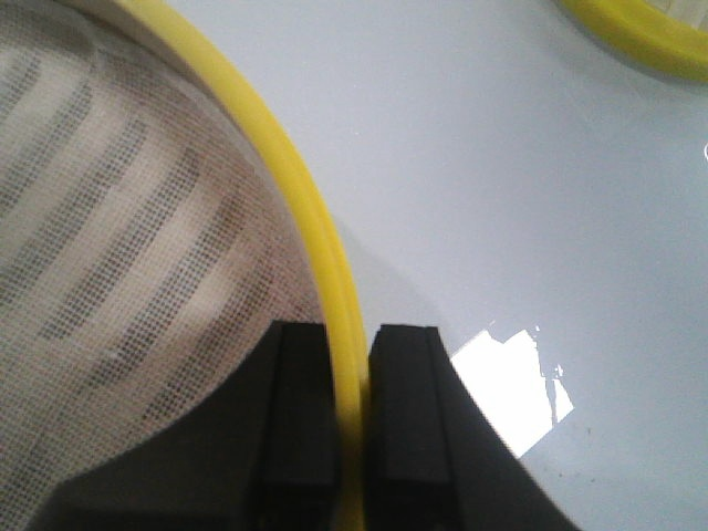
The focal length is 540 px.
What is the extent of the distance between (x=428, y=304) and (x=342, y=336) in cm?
15.4

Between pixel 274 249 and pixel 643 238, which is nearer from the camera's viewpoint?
pixel 274 249

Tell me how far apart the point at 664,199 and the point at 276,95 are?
0.197 m

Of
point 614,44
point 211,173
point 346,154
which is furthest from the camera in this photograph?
point 614,44

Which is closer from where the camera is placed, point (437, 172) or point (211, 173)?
point (211, 173)

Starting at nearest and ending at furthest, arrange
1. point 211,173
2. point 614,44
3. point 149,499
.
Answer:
point 149,499, point 211,173, point 614,44

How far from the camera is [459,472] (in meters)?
0.073

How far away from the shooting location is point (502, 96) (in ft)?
0.880

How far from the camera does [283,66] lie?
0.829 ft

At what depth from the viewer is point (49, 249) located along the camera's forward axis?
15.2 cm

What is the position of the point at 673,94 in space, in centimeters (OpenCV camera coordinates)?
(16.5, -7.6, 28.4)

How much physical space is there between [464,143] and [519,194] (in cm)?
3.6

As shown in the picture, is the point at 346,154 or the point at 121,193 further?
the point at 346,154

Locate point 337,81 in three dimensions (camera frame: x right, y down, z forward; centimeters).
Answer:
(-0.8, -7.5, 25.6)

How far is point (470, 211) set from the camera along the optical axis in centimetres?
25.6

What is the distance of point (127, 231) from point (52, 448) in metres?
0.060

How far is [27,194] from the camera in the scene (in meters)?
0.151

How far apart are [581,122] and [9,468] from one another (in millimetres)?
269

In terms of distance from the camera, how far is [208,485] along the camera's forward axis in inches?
2.51

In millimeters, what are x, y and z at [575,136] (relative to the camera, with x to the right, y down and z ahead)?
(110, -52, 271)

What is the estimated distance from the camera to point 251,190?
15.1cm

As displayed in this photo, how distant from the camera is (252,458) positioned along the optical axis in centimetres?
7.0
